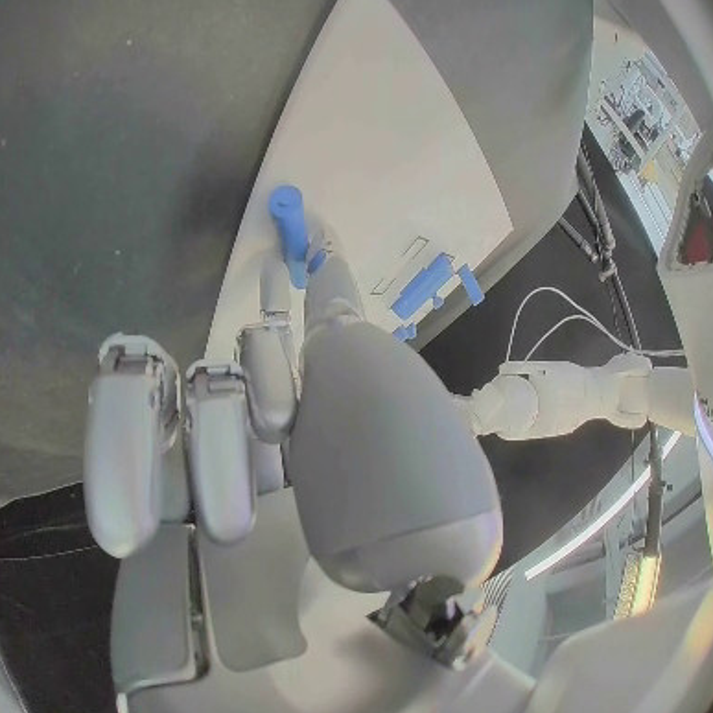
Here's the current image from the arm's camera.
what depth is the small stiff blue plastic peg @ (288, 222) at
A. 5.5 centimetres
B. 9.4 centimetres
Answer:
B
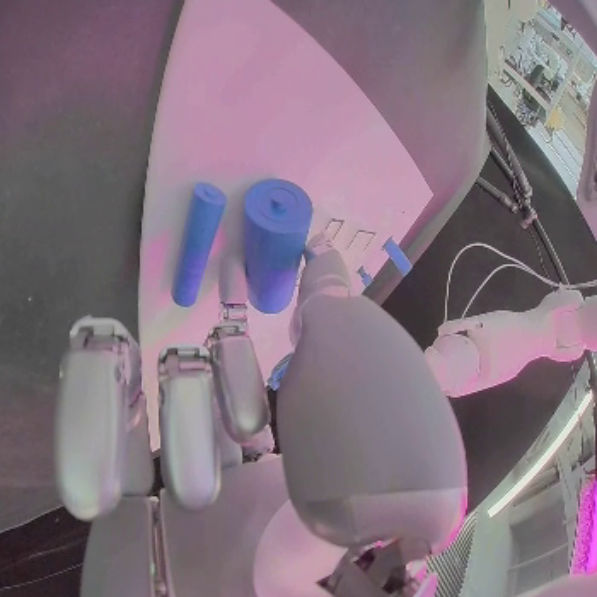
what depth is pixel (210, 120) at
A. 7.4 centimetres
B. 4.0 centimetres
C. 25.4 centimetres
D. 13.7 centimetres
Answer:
A
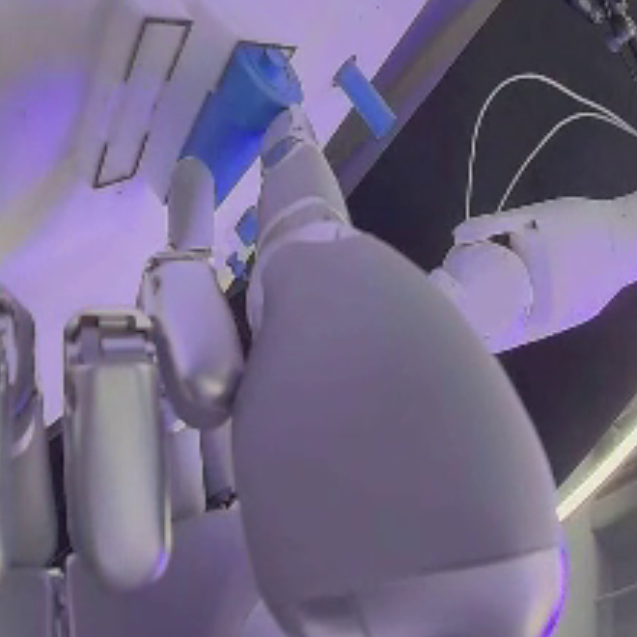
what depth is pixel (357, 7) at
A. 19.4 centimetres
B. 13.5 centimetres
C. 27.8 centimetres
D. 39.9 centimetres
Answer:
A
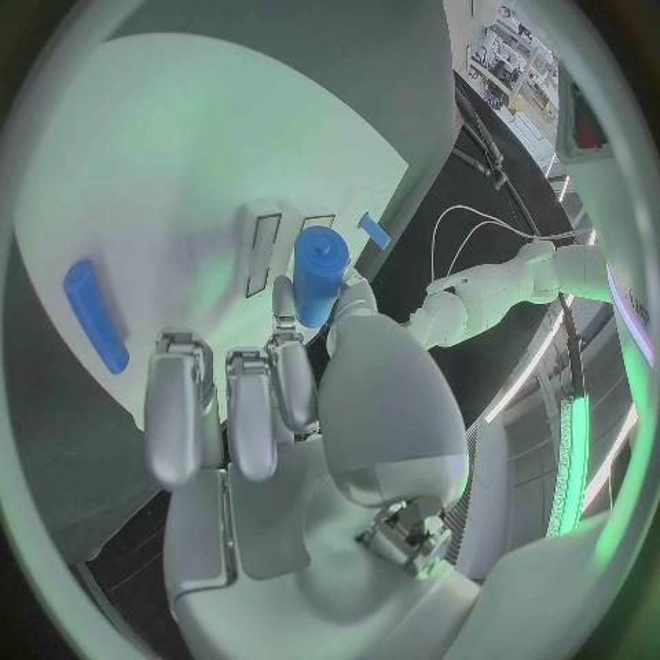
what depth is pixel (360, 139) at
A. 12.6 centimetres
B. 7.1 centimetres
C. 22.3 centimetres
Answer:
A
